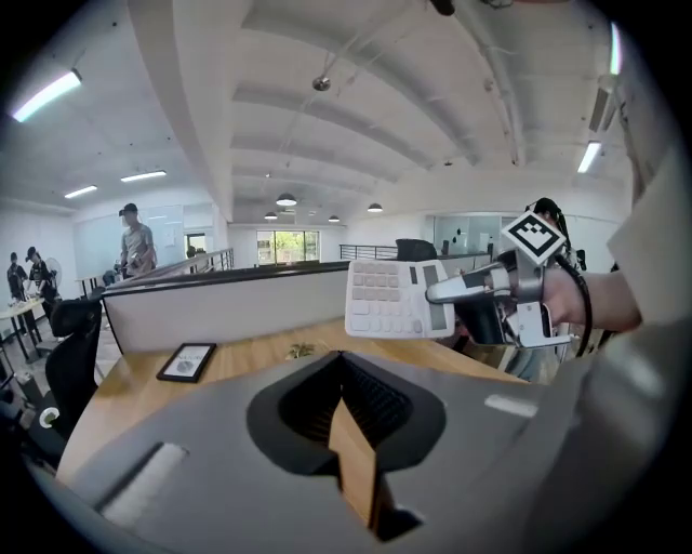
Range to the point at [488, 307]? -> Around 0.17 meters.
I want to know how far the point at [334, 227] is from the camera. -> Around 6.75 meters.
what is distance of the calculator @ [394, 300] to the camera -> Around 0.21 meters.
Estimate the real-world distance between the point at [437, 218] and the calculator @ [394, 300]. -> Around 6.23 meters.
